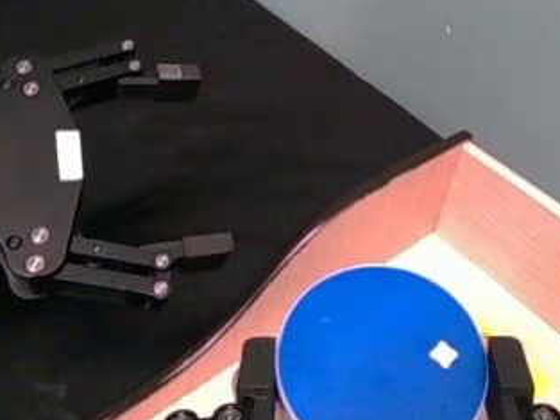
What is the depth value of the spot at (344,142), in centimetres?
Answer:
51.0 centimetres.
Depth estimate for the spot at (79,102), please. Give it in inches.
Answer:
11.5 inches.
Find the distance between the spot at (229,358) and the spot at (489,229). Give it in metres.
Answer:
0.121 metres.
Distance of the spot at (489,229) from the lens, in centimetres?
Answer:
29.8 centimetres.
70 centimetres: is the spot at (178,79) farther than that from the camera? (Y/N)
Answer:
N.
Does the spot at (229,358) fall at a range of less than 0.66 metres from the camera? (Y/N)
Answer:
Y.
